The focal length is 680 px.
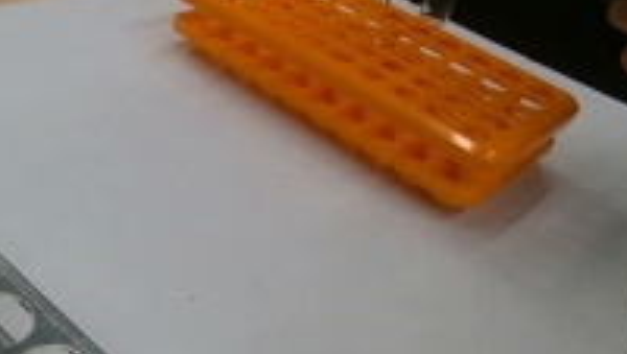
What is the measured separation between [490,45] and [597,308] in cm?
31.1

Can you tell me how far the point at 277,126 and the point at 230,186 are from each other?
7.4 centimetres

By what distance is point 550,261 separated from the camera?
1.232ft

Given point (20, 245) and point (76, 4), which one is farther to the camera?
point (76, 4)

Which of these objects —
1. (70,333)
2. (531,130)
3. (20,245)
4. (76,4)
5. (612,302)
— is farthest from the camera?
(76,4)

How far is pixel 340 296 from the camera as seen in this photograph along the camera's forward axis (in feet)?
1.020

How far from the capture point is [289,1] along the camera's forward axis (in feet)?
1.495

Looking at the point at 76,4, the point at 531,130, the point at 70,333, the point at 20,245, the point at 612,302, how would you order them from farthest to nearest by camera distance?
the point at 76,4
the point at 531,130
the point at 612,302
the point at 20,245
the point at 70,333

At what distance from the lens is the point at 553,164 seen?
0.468m

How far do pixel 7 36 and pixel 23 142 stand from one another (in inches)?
4.83

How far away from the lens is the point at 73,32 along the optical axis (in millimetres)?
451

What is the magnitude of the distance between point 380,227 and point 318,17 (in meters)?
0.156

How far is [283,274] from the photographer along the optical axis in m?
0.312

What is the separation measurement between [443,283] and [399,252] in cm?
2.7

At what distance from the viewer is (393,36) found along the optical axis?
455mm

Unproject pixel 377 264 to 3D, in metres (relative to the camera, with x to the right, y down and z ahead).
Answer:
(0.030, 0.043, 0.336)

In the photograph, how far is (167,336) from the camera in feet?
0.866

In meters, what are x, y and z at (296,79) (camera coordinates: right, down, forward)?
(-0.012, -0.060, 0.430)

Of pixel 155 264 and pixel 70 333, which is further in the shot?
pixel 155 264

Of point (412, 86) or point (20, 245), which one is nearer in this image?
point (20, 245)

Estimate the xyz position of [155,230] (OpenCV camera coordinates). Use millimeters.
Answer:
(-75, 25, 313)

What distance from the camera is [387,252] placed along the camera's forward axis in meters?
0.346

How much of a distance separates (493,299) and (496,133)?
90mm
